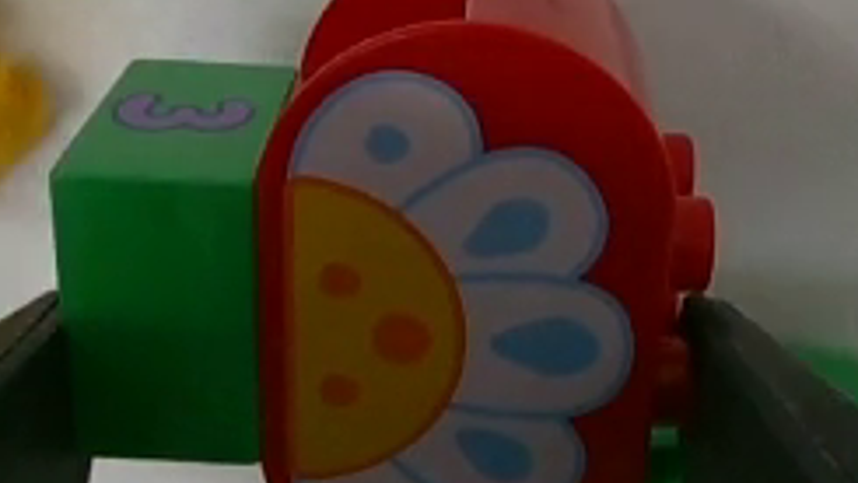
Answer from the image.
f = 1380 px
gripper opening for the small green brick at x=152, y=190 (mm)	18
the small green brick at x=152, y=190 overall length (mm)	41
